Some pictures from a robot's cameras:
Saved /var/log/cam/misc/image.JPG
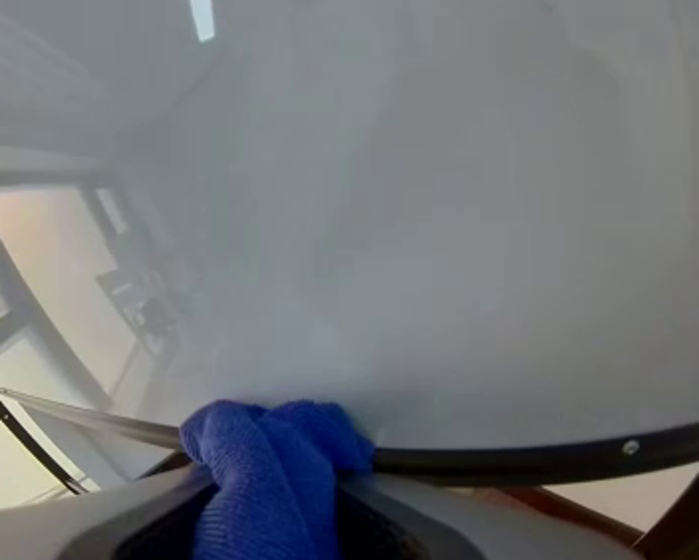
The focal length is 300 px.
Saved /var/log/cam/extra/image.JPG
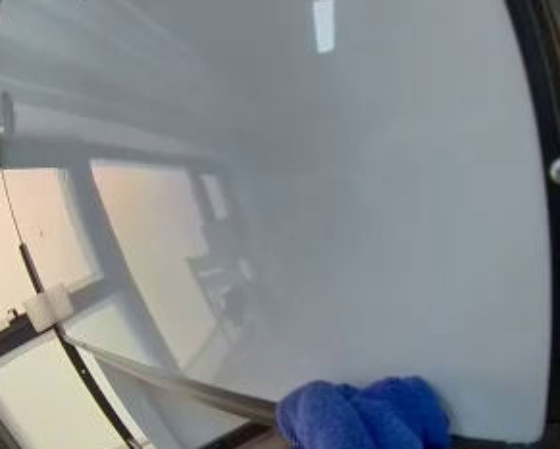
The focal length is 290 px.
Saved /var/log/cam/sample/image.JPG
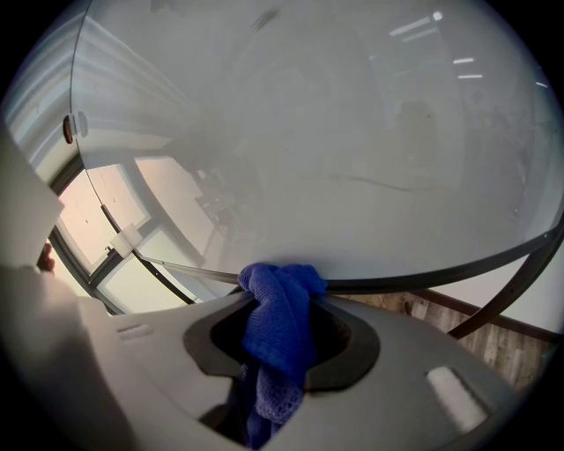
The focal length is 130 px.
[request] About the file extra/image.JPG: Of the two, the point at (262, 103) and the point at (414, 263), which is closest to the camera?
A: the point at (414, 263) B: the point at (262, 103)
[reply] A
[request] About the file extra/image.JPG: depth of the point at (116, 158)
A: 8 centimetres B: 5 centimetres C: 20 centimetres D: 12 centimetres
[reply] C
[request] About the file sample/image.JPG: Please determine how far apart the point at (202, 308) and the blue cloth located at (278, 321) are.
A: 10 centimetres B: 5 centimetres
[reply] B
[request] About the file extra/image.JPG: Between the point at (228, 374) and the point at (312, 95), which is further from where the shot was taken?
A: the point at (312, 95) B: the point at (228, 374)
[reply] B
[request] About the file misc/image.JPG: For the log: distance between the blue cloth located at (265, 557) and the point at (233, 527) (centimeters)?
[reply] 1 centimetre.
